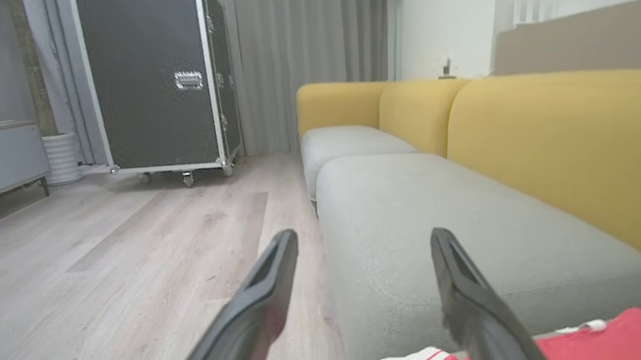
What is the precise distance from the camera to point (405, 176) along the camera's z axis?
1.066 m

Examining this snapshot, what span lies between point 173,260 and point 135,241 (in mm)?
328

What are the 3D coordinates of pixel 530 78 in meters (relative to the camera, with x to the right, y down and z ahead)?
(0.683, -0.337, 1.070)

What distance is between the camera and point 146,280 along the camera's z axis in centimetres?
127.4

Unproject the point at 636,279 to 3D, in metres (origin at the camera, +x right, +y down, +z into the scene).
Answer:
(0.549, 0.170, 0.511)

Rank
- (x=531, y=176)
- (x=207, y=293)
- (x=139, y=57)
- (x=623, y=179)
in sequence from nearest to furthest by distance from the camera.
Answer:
1. (x=623, y=179)
2. (x=531, y=176)
3. (x=207, y=293)
4. (x=139, y=57)

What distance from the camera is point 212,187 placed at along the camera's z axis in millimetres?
2468

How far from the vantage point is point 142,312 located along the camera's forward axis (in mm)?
1079

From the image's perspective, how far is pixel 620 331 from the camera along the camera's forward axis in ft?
1.115

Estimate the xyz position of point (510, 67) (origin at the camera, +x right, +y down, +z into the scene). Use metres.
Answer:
(0.878, -0.527, 1.538)

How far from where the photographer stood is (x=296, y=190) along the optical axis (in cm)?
226.5

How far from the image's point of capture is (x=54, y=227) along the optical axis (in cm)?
185.3

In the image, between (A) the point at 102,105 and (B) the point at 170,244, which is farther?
(A) the point at 102,105

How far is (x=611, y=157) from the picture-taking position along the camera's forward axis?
27.19 inches

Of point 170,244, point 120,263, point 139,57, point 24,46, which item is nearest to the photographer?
point 120,263

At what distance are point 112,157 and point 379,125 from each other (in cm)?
182.8

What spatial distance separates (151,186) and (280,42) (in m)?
1.767

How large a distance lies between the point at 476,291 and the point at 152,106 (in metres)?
2.532

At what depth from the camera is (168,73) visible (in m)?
2.277

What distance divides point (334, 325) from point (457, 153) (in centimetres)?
91.6

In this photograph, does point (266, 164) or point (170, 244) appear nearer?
point (170, 244)

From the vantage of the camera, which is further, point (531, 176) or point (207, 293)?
point (207, 293)

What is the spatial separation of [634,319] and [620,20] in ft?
3.500
